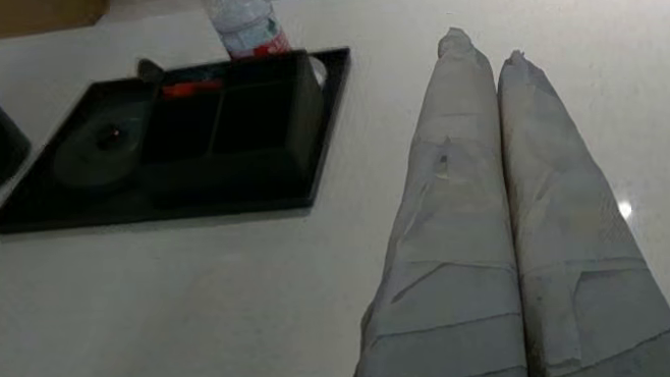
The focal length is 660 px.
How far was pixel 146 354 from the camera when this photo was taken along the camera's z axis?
1.925 ft

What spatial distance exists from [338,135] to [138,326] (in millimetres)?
260

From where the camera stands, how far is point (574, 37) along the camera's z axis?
0.698 m

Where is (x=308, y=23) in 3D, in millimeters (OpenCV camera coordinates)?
(-34, -222, 892)

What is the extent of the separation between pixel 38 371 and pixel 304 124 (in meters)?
0.307

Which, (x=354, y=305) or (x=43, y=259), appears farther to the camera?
(x=43, y=259)

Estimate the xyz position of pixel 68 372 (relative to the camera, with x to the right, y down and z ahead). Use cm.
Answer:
(-21.4, 14.9, 60.0)

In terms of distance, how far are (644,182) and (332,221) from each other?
28.0 cm

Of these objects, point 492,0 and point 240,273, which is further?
point 492,0

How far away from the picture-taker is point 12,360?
630 millimetres

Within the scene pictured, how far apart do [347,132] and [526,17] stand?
0.261 metres

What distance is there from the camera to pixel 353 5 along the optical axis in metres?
0.895

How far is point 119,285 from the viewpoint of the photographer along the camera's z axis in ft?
2.141

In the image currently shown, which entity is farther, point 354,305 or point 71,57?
point 71,57

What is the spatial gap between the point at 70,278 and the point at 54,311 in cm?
3.6

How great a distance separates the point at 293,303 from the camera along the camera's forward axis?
0.573 meters

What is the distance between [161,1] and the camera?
10.493 ft

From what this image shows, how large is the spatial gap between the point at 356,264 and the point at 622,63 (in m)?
0.344

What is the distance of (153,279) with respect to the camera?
0.646 metres

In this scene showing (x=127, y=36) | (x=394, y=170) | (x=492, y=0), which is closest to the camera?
(x=394, y=170)

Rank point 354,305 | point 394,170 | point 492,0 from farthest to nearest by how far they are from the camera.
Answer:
point 492,0
point 394,170
point 354,305

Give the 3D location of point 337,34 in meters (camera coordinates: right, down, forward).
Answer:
(0.005, -0.200, 0.854)

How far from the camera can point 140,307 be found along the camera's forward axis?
0.626 meters
